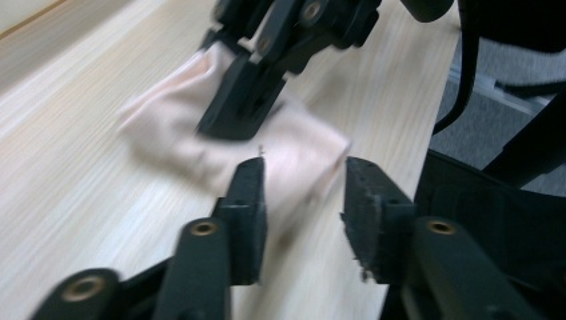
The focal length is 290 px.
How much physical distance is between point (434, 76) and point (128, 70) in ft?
0.643

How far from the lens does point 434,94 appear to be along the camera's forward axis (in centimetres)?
19.2

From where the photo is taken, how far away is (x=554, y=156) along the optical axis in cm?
34.4

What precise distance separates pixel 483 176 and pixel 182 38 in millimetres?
385

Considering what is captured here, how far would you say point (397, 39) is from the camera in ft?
0.691

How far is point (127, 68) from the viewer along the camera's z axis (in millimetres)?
165

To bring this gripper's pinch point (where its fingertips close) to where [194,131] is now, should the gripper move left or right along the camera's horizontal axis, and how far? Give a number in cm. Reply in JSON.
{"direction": "left", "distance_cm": 5.1}

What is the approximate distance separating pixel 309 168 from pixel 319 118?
4.3 centimetres

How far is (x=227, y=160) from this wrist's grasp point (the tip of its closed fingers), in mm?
39

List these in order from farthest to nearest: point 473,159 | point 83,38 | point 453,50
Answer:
point 473,159 → point 453,50 → point 83,38

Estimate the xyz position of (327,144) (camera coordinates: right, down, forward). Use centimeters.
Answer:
(2.2, -0.8, 14.2)

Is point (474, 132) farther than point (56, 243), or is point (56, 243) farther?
point (474, 132)

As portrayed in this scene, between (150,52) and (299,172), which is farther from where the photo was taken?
(150,52)

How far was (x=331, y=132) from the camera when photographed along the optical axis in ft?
0.474

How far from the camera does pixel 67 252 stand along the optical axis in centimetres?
11.9

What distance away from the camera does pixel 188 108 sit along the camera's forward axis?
13.1 centimetres

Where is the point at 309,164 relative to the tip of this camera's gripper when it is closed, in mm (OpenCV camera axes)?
(3, -5, 24)

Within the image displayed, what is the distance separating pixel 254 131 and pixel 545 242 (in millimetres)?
245

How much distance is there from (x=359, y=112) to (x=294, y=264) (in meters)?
0.097

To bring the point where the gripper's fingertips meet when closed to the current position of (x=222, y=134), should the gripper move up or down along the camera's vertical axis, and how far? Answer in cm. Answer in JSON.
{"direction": "up", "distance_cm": 1.9}

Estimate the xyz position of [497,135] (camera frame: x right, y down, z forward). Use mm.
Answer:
(766, -89, 1028)

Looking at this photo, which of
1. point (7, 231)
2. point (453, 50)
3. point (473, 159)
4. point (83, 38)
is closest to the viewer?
point (7, 231)

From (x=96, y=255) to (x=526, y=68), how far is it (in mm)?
1627

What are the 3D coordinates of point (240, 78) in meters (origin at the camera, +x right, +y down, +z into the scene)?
(-0.018, -0.034, 0.121)

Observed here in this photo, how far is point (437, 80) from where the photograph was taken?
0.198m

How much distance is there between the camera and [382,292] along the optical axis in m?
0.131

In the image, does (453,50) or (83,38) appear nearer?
(83,38)
